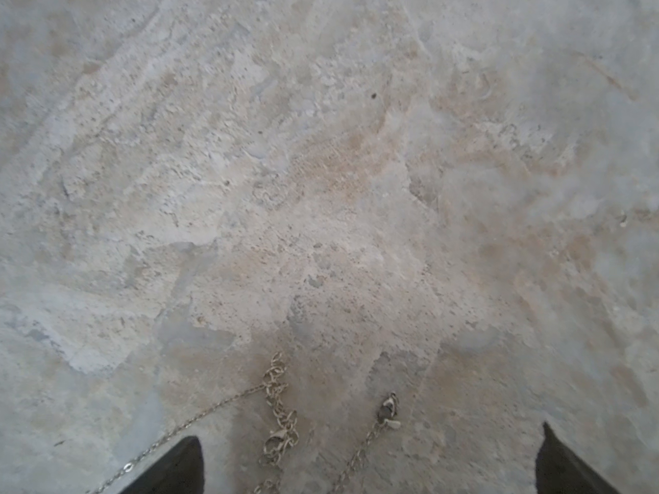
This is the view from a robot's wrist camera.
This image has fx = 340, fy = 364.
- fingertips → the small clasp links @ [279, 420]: 34 millimetres
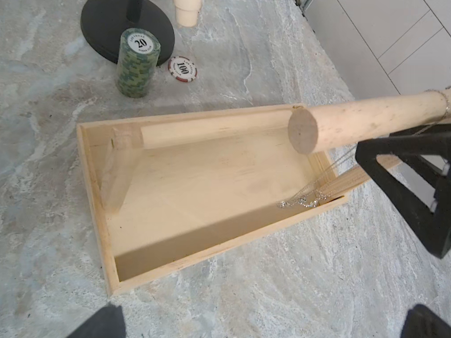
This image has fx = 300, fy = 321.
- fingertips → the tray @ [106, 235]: 214 millimetres
